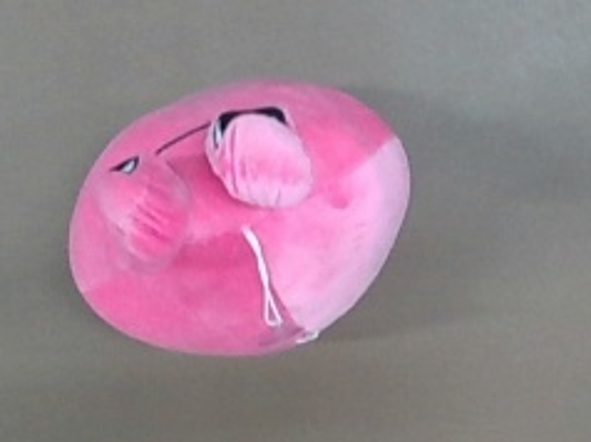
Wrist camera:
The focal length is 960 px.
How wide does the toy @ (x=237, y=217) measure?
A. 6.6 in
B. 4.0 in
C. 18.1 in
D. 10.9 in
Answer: A
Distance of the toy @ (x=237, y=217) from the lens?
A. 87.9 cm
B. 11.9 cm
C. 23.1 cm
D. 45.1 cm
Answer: D
